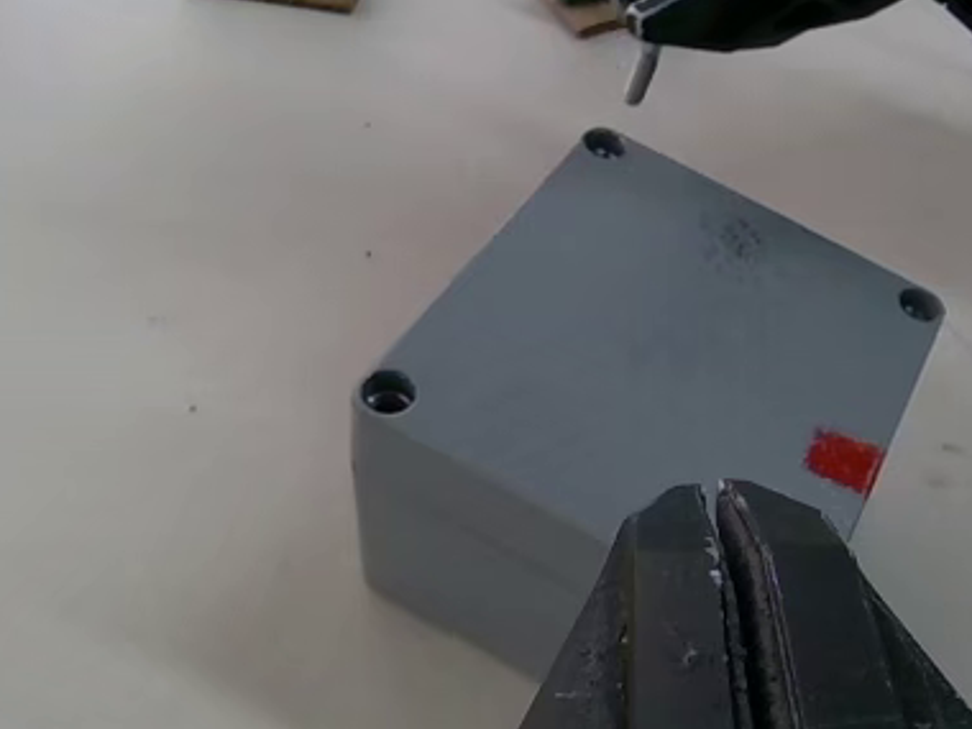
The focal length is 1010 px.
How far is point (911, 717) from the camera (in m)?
0.067
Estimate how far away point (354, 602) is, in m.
0.184
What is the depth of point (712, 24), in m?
0.155
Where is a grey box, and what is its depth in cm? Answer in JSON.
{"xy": [653, 333], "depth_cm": 16.0}
